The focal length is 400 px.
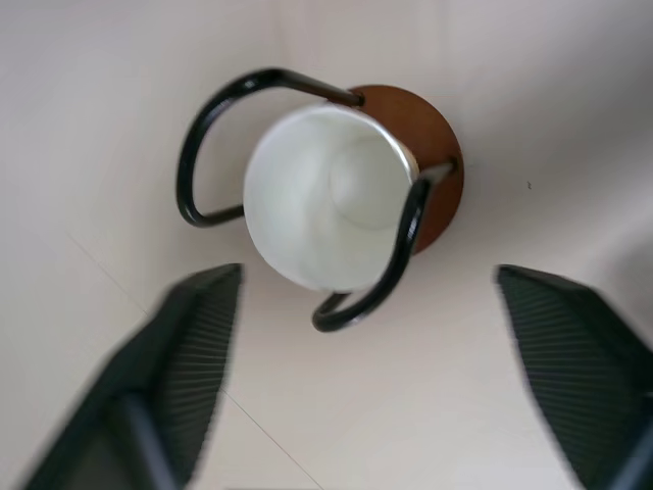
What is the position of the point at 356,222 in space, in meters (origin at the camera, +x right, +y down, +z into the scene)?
(0.018, -0.016, 0.246)

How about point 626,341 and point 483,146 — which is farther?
point 483,146

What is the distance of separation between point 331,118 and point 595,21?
13.4 cm

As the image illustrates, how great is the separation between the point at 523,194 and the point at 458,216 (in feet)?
0.12

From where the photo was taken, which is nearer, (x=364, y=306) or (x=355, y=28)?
(x=364, y=306)

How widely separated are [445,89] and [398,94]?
0.98 inches

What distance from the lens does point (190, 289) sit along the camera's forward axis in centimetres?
7.6

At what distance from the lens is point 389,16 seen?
8.33 inches

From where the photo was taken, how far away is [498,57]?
202mm

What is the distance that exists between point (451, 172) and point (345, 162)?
6.0 centimetres

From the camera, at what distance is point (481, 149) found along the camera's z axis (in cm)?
21.7

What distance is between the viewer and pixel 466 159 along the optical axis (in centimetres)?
22.1

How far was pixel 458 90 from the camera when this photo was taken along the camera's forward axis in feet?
0.70

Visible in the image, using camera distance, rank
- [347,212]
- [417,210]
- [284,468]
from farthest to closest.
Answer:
[284,468], [347,212], [417,210]

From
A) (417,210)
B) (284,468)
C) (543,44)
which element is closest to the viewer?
(417,210)

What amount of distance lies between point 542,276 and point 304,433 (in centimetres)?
27.8

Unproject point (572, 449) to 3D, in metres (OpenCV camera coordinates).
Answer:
(0.046, 0.038, 0.074)

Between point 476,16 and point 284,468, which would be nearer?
point 476,16

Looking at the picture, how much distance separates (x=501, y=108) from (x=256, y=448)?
31.6 cm

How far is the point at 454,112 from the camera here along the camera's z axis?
216 mm

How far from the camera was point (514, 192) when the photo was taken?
0.22 m

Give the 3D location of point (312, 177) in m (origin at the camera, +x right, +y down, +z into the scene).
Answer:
(-0.008, -0.039, 0.224)

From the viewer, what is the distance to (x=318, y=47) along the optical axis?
227 mm
